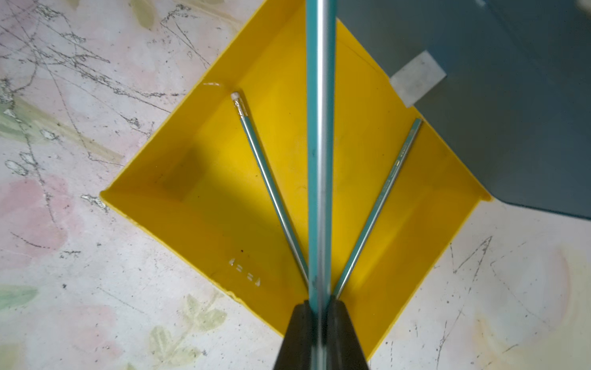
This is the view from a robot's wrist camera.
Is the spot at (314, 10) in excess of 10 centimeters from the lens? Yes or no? No
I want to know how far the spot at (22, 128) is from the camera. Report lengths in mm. Approx. 209 millimeters
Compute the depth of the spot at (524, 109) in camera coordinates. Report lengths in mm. Approx. 94 millimeters
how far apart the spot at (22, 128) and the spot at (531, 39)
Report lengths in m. Approx. 0.303 meters
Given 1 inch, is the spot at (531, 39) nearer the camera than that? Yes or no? No
